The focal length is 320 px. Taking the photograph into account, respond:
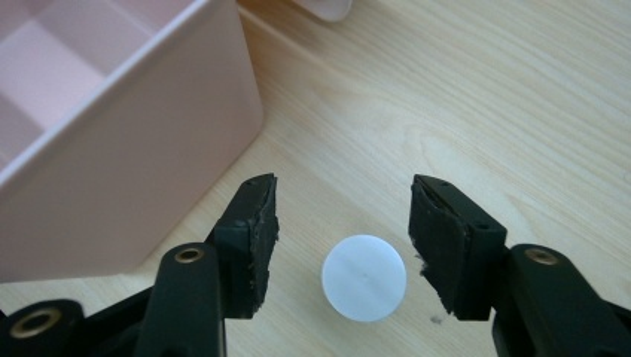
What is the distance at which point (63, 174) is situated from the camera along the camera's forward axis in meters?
0.105

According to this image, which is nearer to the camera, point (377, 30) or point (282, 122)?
point (282, 122)

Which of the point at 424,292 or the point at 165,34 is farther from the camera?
the point at 424,292

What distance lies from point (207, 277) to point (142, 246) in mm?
148

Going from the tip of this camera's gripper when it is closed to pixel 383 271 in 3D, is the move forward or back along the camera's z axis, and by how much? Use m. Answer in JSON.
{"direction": "forward", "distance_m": 0.040}

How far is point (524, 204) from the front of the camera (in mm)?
217

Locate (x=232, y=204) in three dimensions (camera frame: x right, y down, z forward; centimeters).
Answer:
(-2.1, 0.7, 8.3)

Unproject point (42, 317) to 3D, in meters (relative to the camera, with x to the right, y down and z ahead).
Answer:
(-0.046, 0.024, 0.054)

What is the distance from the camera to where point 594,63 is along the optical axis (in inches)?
9.77

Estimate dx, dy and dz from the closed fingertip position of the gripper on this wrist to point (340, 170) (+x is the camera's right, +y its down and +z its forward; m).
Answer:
(0.008, -0.012, 0.110)

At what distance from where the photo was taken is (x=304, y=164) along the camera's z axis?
22.3cm

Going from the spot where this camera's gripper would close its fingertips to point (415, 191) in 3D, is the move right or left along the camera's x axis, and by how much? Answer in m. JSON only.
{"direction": "right", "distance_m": 0.022}

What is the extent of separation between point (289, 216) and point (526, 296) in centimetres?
16.5

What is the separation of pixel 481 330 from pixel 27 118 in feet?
1.101

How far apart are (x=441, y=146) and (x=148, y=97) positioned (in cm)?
18.7

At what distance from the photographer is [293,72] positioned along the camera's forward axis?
243 millimetres

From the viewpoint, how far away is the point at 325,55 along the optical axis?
248 millimetres

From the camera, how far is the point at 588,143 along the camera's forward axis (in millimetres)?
229

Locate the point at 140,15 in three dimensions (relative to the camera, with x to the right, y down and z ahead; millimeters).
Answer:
(-136, -126, 250)

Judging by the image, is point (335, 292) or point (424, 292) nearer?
point (335, 292)

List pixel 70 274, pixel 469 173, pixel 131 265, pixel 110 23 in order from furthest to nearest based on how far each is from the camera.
1. pixel 110 23
2. pixel 469 173
3. pixel 131 265
4. pixel 70 274

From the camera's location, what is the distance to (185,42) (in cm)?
11.1

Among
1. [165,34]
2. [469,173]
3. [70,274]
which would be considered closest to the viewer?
[165,34]

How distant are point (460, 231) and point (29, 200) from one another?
4.93 inches

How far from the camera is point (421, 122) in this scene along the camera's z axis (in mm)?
233

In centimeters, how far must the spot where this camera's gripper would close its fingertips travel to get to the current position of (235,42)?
8.0

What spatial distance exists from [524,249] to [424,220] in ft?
0.087
